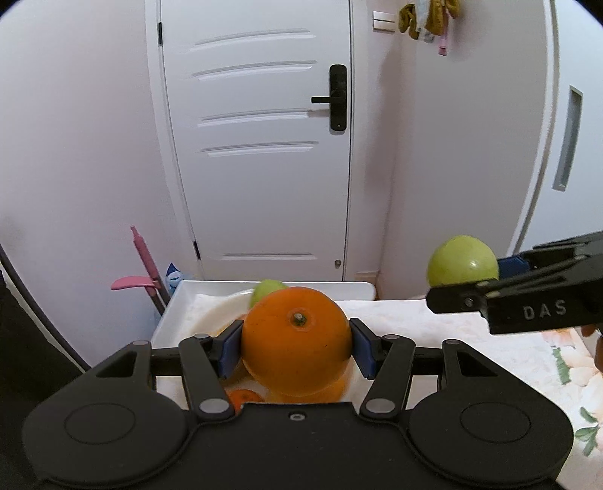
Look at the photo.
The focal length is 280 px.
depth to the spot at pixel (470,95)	46.0cm
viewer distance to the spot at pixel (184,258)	138.9cm
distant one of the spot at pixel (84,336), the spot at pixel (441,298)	the spot at pixel (84,336)
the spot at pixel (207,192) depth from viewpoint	122.0cm
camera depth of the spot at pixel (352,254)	141.2cm
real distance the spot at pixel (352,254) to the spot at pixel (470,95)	101.7cm
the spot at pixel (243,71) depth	90.5cm
